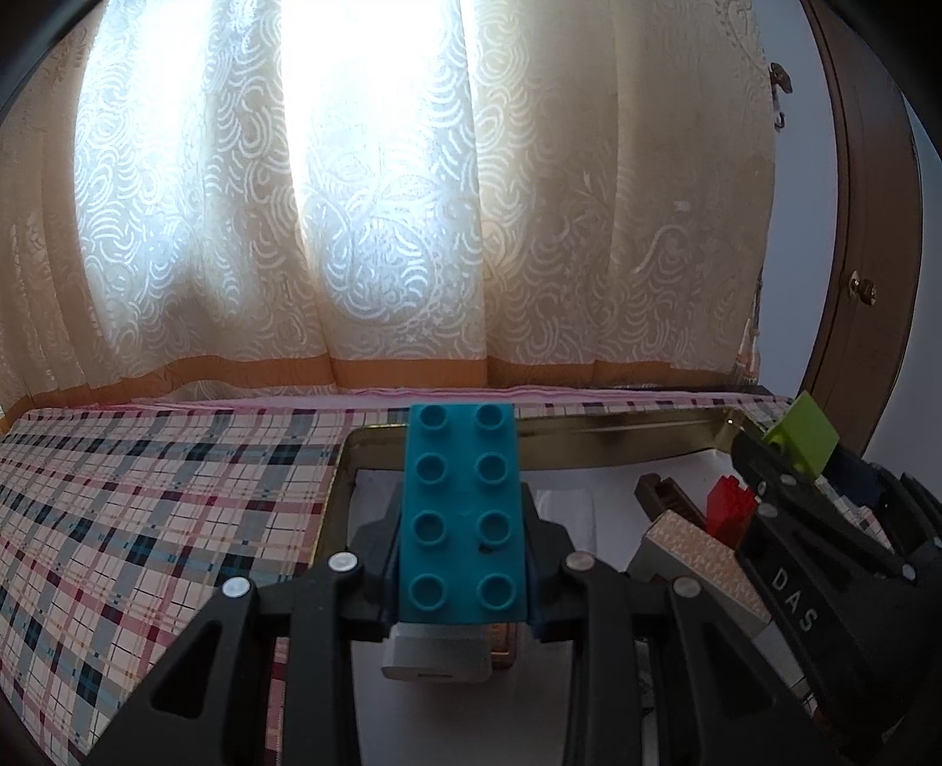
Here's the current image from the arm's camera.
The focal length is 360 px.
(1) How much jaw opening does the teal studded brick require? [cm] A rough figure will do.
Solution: 3 cm
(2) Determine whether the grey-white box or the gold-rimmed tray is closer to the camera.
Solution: The grey-white box
